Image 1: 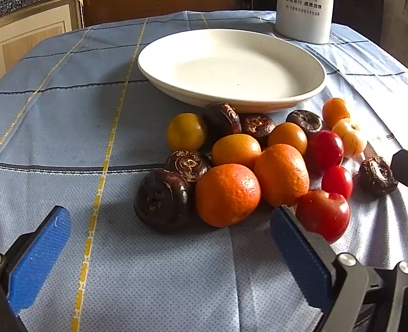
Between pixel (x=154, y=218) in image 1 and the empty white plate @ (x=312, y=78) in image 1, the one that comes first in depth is pixel (x=154, y=218) in image 1.
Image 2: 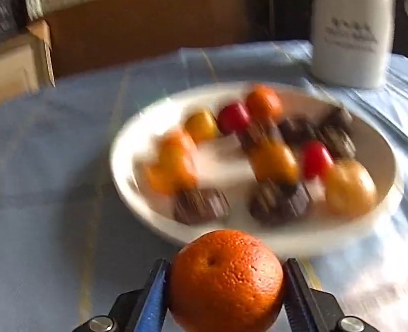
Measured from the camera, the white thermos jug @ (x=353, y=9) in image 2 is 37.8 centimetres away.
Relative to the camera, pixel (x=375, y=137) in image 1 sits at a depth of 24.4 centimetres.
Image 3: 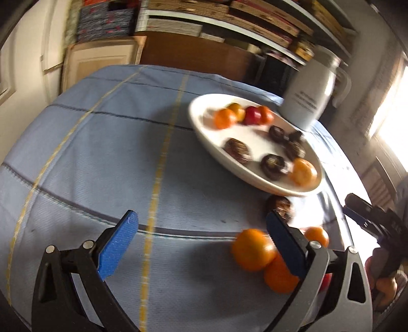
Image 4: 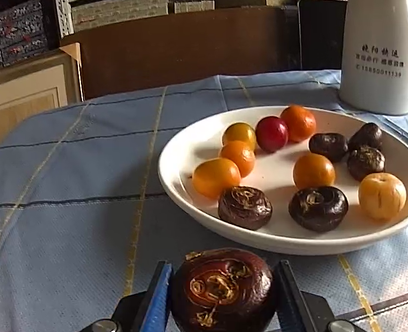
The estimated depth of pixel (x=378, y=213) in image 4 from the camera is 20.9 centimetres.
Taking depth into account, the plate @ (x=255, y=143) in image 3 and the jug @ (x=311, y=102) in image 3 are 30.5 centimetres apart.
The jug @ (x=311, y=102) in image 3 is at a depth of 35.9 centimetres.
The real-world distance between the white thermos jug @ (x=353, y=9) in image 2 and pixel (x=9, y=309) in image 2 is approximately 54.4 centimetres.
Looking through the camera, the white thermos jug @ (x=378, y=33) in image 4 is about 40.2 centimetres away.
